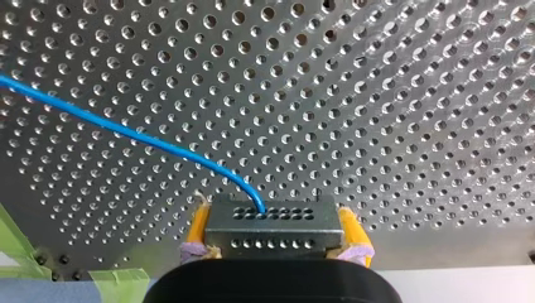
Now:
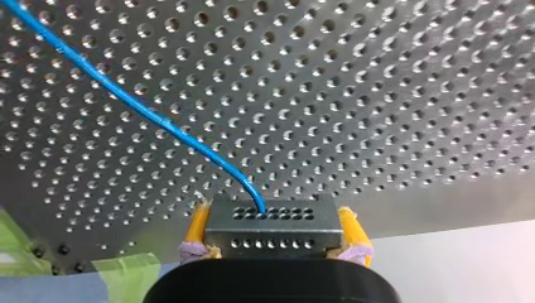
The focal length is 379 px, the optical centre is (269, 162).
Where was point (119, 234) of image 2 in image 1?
[114, 249]
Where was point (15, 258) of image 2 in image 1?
[19, 262]
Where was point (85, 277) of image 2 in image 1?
[81, 285]
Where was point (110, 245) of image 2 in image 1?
[105, 259]
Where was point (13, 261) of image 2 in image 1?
[16, 265]
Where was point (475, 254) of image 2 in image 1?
[440, 292]
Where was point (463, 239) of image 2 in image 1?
[429, 278]
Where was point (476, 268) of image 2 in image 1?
out of view
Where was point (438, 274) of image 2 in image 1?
out of view
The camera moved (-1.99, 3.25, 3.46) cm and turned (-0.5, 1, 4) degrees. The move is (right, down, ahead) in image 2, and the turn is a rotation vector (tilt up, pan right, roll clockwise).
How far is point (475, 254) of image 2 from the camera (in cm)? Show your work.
Match in image 1: (440, 292)
Lens distortion: small
With the camera's turn undone = (440, 292) rotated by (0.5, -1, -4) degrees = (440, 275)
Shift in x = 440 - 475 = -35 px
Pixels from centre = 440 - 269 = 171 px
Depth = (focal length · move right - pixels from centre · move ahead) / shift = (379 · (-1.99) - 171 · 3.46) / (-35) = (-754.21 - 591.66) / (-35) = -1345.87 / (-35) = 38.5 cm
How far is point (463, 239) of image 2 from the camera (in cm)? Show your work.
Match in image 1: (429, 278)
Lens distortion: small
With the camera's turn undone = (429, 278) rotated by (0.5, -1, -4) degrees = (428, 262)
Shift in x = 428 - 463 = -35 px
Pixels from centre = 428 - 269 = 159 px
Depth = (focal length · move right - pixels from centre · move ahead) / shift = (379 · (-1.99) - 159 · 3.46) / (-35) = (-754.21 - 550.14) / (-35) = -1304.35 / (-35) = 37.3 cm
